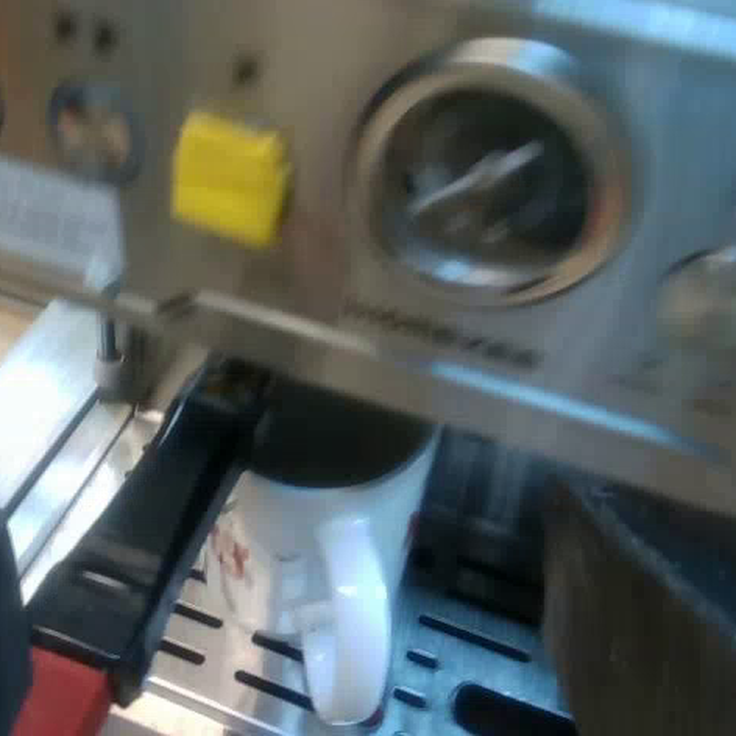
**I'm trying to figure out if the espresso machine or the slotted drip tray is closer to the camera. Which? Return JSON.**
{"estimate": "espresso machine"}

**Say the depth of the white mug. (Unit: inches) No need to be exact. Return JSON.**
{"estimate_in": 11}

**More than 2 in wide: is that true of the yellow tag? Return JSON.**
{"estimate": false}

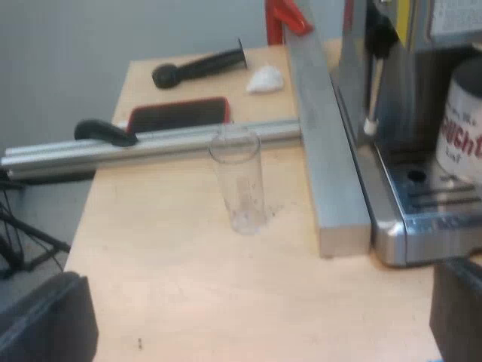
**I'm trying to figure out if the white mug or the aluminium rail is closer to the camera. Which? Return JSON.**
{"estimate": "white mug"}

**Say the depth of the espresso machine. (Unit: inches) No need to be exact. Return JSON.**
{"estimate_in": 17}

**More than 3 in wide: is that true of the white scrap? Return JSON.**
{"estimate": false}

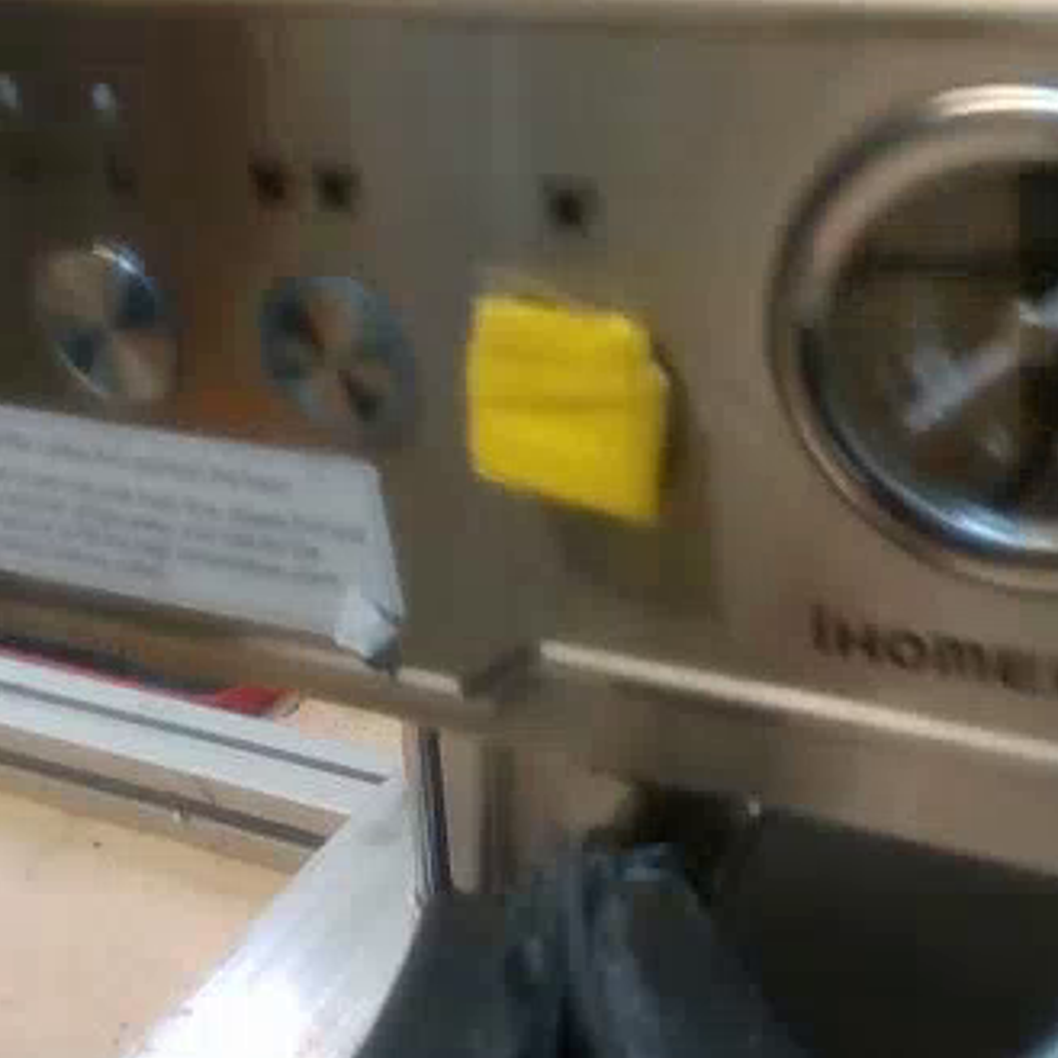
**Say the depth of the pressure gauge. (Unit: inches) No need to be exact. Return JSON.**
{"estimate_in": 7}

